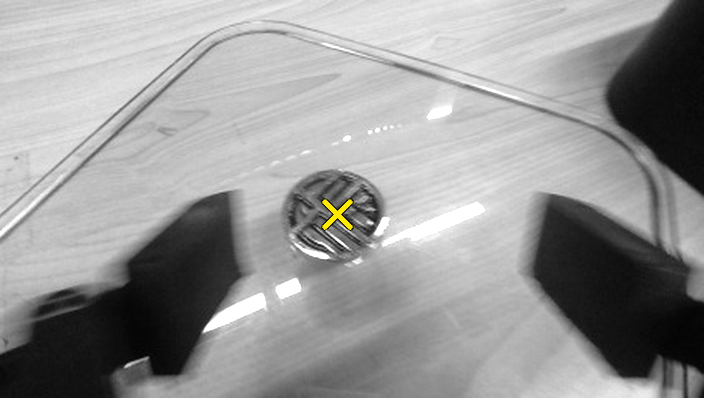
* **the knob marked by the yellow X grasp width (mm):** 32
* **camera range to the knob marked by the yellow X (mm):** 113
